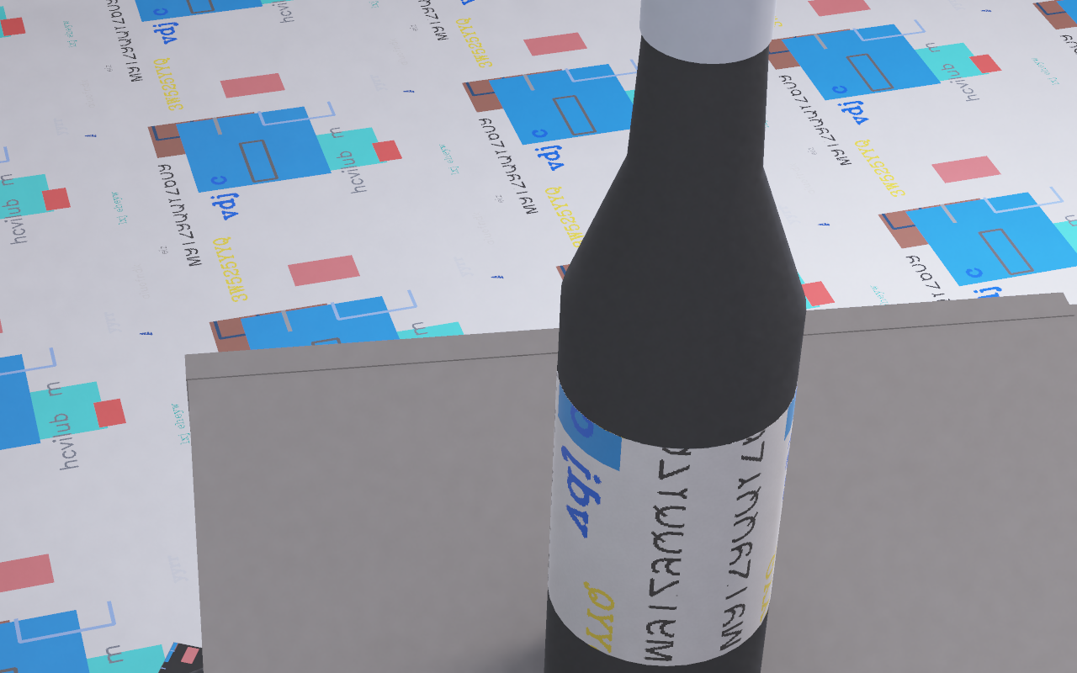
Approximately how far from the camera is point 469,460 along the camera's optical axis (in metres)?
0.734

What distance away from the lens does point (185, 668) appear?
1.383m

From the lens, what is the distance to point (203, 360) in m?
0.768

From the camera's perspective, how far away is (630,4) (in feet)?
6.763

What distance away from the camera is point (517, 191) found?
1836 mm

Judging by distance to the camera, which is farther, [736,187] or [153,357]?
[153,357]

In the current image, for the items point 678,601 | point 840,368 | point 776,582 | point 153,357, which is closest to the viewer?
point 678,601

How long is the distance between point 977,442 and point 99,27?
1391mm

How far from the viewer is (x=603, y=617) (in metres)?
0.609

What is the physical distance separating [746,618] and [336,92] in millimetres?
1369

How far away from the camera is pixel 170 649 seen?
1396mm

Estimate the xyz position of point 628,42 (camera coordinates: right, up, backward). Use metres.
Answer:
(0.076, 0.251, -2.012)

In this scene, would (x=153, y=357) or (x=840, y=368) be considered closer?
(x=840, y=368)

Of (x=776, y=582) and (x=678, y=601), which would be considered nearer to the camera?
(x=678, y=601)

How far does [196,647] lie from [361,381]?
0.672 meters

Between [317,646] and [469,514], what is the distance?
2.75 inches

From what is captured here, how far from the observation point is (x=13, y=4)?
2032 mm

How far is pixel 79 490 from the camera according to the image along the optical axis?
155.5 cm

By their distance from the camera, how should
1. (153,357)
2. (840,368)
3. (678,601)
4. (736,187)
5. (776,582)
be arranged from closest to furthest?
(736,187), (678,601), (776,582), (840,368), (153,357)

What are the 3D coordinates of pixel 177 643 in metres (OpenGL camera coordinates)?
(-0.214, -0.182, -1.398)

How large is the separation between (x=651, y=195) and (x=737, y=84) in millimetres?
35

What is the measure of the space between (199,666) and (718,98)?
92.7 cm

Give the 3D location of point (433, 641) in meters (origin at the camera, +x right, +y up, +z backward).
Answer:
(-0.030, -0.087, -0.673)
